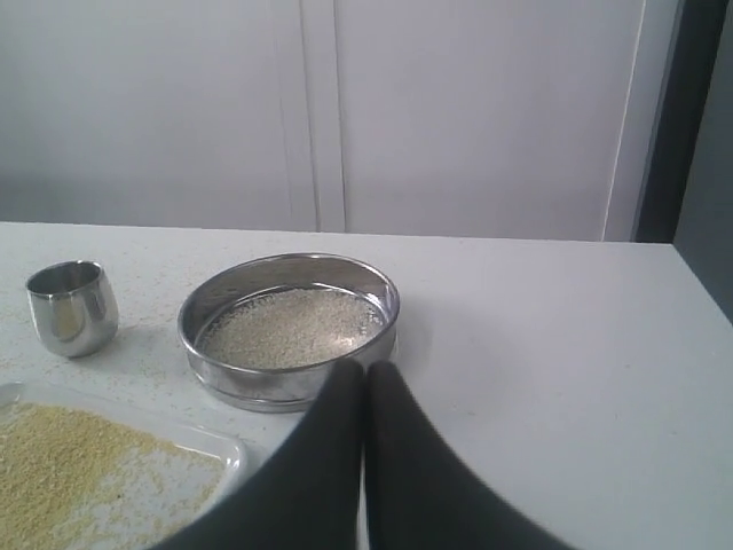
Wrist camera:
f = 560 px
Give me the range from the camera to the point at column 582, row 328. Measure in cm.
=> 54.4
Can you estimate how far the point at column 79, row 134 is from the point at column 728, row 411? Measure in cm.
=> 104.9
checking depth order, the point at column 608, row 395 or the point at column 79, row 134 nearer the camera?
=> point at column 608, row 395
How far away from the viewer does the point at column 664, row 222 sit? Measure in cm.
=> 85.8
Let me know the depth of the point at column 312, row 103. Measure in cm.
=> 91.1
Kindly provide the distance between the point at column 312, row 103 and the point at column 299, row 466. Measure in cm.
=> 87.8
i need the depth for the point at column 299, row 466
Measure in cm.
=> 7.6
